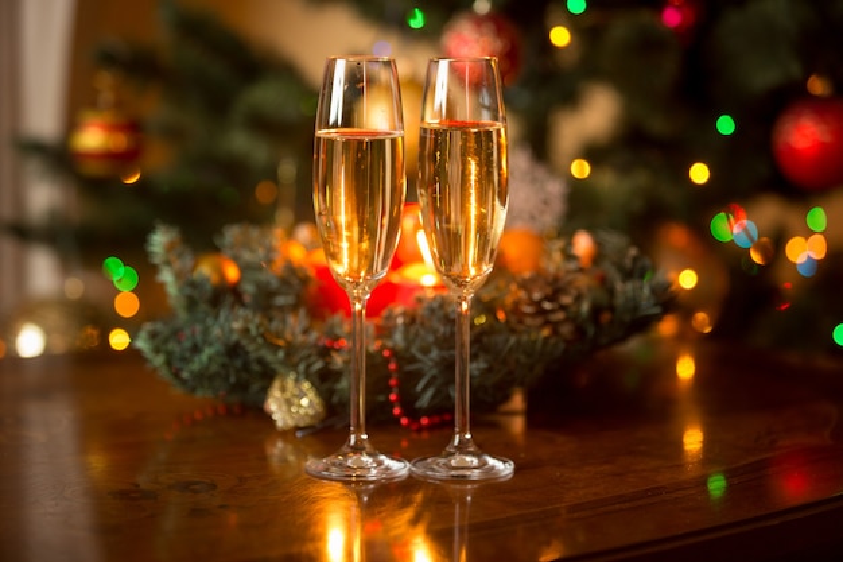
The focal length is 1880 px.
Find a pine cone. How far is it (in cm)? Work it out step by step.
Location: (547, 305)
Edge pixels: (505, 302), (586, 305)
Size in the image = sqrt((586 - 505)^2 + (305 - 302)^2) = 81 px
Actual size: about 5.0 cm
Depth = focal length * actual size / size in the image = 1880 * 5.0 / 81 = 116.0 cm
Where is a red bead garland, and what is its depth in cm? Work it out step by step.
Location: (396, 388)
Edge pixels: (344, 338), (431, 426)
Size in the image = sqrt((431 - 344)^2 + (426 - 338)^2) = 124 px
Actual size: about 7.3 cm
Depth = focal length * actual size / size in the image = 1880 * 7.3 / 124 = 110.7 cm
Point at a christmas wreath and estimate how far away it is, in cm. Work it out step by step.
Location: (410, 341)
Edge pixels: (139, 333), (664, 309)
Size in the image = sqrt((664 - 139)^2 + (333 - 309)^2) = 526 px
Actual size: about 31.9 cm
Depth = focal length * actual size / size in the image = 1880 * 31.9 / 526 = 114.0 cm
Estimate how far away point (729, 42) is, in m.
1.739
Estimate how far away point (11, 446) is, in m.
1.076
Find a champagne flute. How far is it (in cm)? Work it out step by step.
Location: (357, 225)
Edge pixels: (357, 480), (361, 55)
Size in the image = sqrt((361 - 357)^2 + (480 - 55)^2) = 425 px
Actual size: about 22.3 cm
Depth = focal length * actual size / size in the image = 1880 * 22.3 / 425 = 98.6 cm
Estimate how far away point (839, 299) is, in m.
1.817
